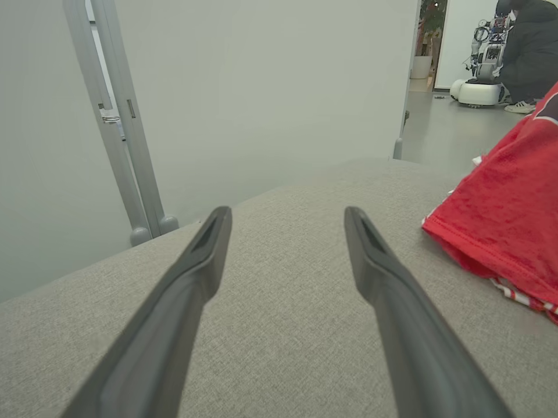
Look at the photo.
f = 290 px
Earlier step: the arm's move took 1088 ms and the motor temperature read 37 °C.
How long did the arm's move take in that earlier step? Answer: 1088 ms
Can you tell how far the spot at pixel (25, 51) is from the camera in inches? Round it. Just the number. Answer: 16
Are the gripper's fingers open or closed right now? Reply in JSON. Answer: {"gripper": "open"}
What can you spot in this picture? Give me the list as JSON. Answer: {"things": ["gripper fingers", "red cloth", "grey textured surface", "pale panels", "metal posts", "white robot", "person in dark clothing", "potted plant", "floor"]}
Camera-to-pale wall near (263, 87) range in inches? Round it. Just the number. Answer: 28
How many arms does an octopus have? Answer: Eight arms
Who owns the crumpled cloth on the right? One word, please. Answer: Unknown
